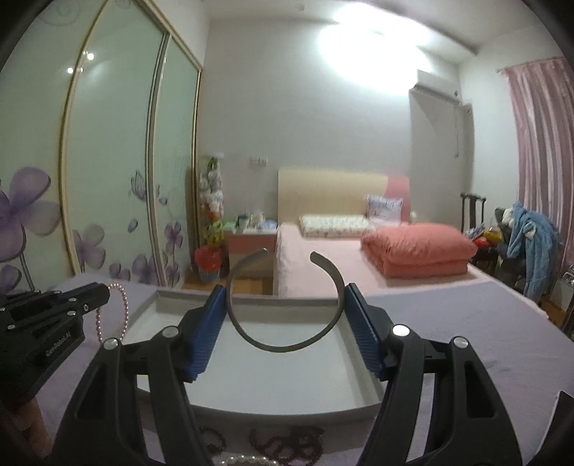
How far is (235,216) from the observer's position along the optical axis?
224.6 centimetres

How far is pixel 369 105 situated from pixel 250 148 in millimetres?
1394

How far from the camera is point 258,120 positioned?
6.666 feet

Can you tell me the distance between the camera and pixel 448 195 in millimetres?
2248

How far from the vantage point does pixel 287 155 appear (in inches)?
83.79

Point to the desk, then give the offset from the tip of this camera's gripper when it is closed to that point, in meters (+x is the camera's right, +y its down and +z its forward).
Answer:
(465, 322), offset (0.326, 0.125, 0.148)

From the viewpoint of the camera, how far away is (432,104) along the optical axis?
1.977 m

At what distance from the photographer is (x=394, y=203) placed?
2.095 metres

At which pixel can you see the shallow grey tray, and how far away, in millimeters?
(366, 388), 190 millimeters

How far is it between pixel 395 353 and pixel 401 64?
10.275ft

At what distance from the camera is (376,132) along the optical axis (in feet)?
6.829

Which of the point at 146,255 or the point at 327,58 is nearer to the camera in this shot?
the point at 146,255

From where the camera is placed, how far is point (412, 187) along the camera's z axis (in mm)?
2222

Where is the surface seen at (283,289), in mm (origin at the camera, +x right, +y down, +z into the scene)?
(-12, 269, 1056)

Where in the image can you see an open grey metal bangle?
[287,346]

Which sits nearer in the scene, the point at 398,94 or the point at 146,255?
the point at 146,255

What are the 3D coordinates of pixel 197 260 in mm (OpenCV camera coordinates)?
(-815, 247, 1907)

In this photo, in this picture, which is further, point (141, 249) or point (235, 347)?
point (141, 249)

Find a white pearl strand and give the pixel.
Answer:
(244, 460)

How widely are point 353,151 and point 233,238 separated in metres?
1.502

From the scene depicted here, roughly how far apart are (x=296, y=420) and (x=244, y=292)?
1.736 metres
